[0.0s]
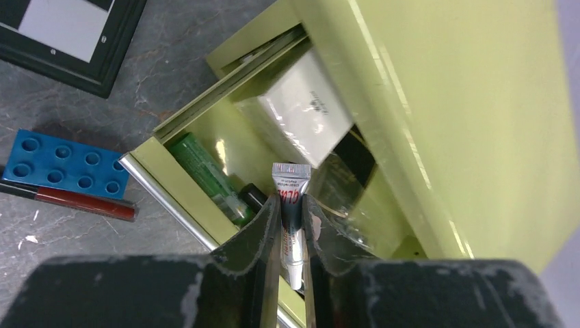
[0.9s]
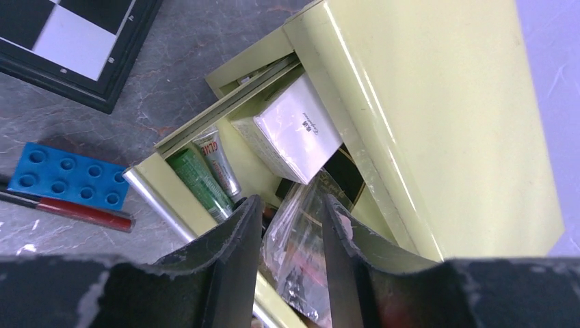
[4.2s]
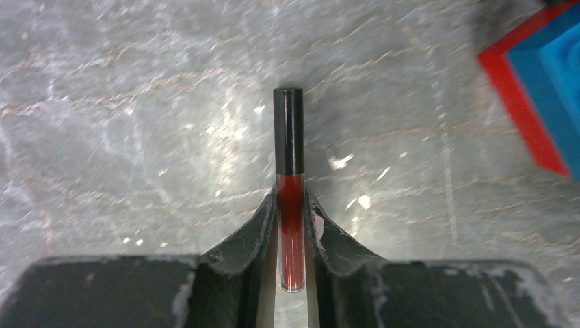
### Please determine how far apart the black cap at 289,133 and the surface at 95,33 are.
roughly 0.100 m

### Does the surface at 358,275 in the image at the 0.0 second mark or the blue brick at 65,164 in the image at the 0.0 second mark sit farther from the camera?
The blue brick at 65,164 in the image at the 0.0 second mark, I'd say.

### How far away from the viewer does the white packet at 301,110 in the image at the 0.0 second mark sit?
It's about 0.175 m away.

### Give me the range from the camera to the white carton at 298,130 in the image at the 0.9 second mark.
0.191 m from the camera.

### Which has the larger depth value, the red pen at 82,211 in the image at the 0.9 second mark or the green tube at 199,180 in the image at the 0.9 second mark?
Looks like the red pen.

